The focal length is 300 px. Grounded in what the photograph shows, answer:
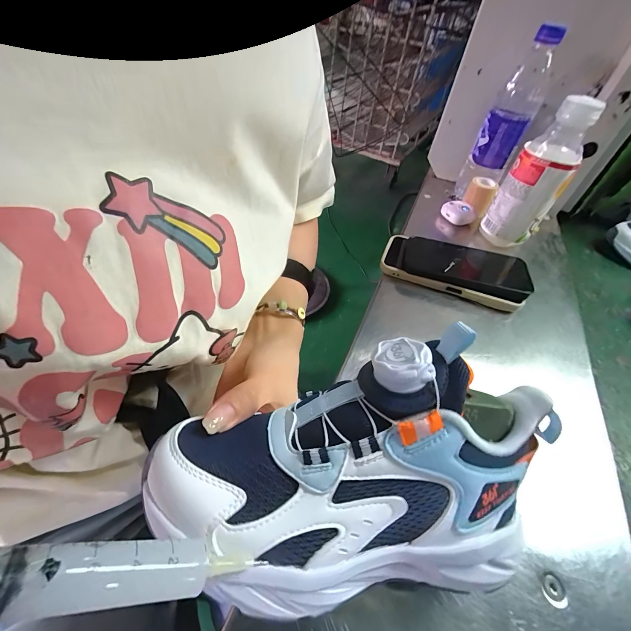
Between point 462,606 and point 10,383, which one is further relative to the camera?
point 462,606

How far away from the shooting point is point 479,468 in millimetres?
146

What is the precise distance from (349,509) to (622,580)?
0.212 meters

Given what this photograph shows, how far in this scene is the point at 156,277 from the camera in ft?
0.446

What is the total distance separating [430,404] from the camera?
140 mm

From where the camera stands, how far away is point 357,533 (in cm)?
13.4

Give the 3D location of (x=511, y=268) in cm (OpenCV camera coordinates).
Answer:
(29.6, -7.1, 45.7)

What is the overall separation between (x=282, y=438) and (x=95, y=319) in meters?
0.099

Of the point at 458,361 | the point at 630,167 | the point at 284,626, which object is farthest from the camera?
the point at 630,167

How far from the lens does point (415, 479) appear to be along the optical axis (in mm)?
140

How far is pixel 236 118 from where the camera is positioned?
0.150 meters

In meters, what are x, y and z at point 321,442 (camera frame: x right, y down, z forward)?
(0.003, 0.060, 0.143)

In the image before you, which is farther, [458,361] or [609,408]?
[609,408]

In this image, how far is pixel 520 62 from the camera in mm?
410

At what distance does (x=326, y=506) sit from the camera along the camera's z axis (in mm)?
134

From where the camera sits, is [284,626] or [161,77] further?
[284,626]

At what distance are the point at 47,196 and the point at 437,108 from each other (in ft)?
8.580

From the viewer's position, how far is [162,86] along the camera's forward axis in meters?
0.128

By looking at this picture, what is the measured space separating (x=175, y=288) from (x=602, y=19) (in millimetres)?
639

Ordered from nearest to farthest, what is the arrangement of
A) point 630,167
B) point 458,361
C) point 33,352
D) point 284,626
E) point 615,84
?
point 33,352 → point 458,361 → point 284,626 → point 615,84 → point 630,167

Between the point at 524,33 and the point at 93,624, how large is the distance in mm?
768

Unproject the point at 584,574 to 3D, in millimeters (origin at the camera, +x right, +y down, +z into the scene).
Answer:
(176, 169, 197)

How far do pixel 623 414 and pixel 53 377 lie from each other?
47.0 cm
